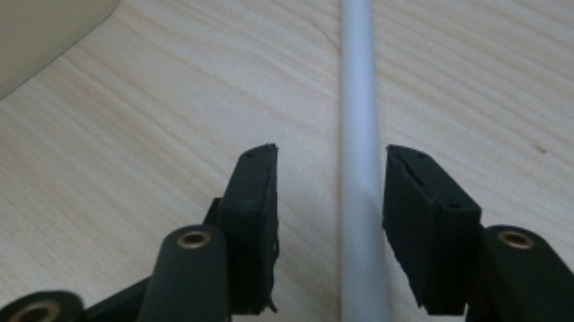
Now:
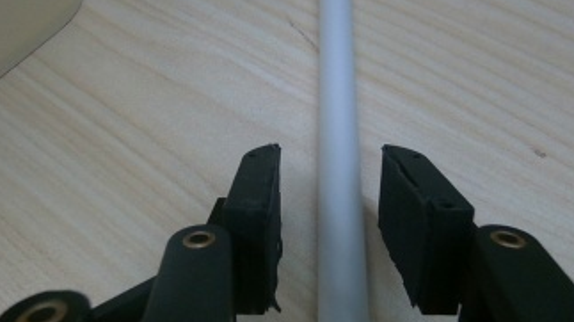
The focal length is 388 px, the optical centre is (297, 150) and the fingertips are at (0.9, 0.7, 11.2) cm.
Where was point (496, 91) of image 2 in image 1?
[502, 93]
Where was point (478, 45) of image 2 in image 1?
[487, 50]
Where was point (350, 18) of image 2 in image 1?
[370, 21]
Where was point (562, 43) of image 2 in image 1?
[563, 51]
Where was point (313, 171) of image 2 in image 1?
[335, 162]
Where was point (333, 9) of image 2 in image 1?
[354, 13]
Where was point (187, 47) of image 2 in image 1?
[219, 42]
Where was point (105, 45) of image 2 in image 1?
[143, 38]
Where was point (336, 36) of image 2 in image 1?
[358, 37]
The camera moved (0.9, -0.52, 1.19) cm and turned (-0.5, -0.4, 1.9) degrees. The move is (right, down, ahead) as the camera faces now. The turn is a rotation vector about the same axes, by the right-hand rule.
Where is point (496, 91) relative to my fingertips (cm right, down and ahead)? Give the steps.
Match in image 1: (502, 93)
Lens distortion: small
With the camera's turn undone = (502, 93) rotated by (0.5, 0.4, -1.9) degrees = (504, 82)
Disparity in y = 82 - 91 = -9 px, too small to triangulate
Depth: about 13.5 cm
Right of the camera = (x - centre x) * depth / focal length = (496 - 297) * 13.5 / 388 = 6.9 cm
Down from the camera = (y - centre y) * depth / focal length = (91 - 150) * 13.5 / 388 = -2.1 cm
Offset = (right, down, depth) - fingertips = (6.9, -2.1, 13.5) - (0.9, 0.7, 11.2) = (6.0, -2.8, 2.3) cm
Between the fingers? no
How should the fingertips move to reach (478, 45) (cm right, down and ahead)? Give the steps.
Match in image 1: (487, 50)
Lens distortion: small
With the camera's turn undone = (487, 50) rotated by (0.5, 0.4, -1.9) degrees = (487, 40)
Disparity in x = 487 - 478 = 9 px, too small to triangulate
Depth: about 14.5 cm
Right of the camera = (x - centre x) * depth / focal length = (478 - 297) * 14.5 / 388 = 6.8 cm
Down from the camera = (y - centre y) * depth / focal length = (45 - 150) * 14.5 / 388 = -3.9 cm
Offset = (right, down, depth) - fingertips = (6.8, -3.9, 14.5) - (0.9, 0.7, 11.2) = (5.9, -4.6, 3.3) cm
Between the fingers? no
